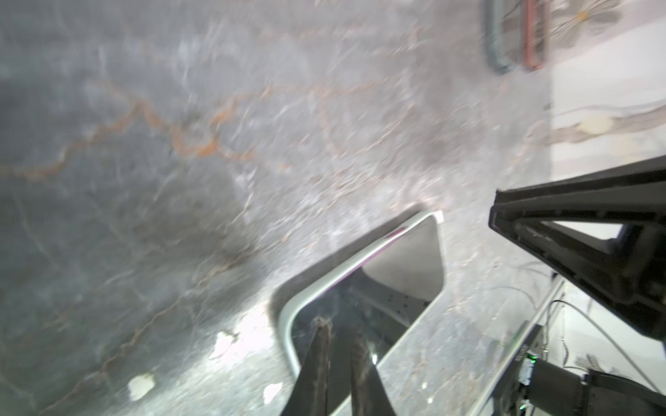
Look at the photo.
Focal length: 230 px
Find the distance between pixel (426, 372) and the camera. Measure in meters. A rough figure will do. Leave out the unit.
0.21
Is the separation between pixel (459, 97) and the camera under 0.3 metres?
Yes
What distance separates pixel (225, 294) from the camera in meters? A rough figure will do. Leave out the unit.
0.11
Where along the depth axis is pixel (427, 123), counting from the camera in meters? A rough figure will do. Leave out the unit.
0.20
quick check: pixel (611, 147) or pixel (65, 395) closer to cam?
pixel (65, 395)
Tell me how far into the scene pixel (561, 103) sits, measured from the camera. Measure in meters. A rough figure will do. Leave out the unit.
0.51
how far is it pixel (225, 294) to pixel (426, 372)
Measure in meters. A rough figure will do. Leave out the unit.
0.20
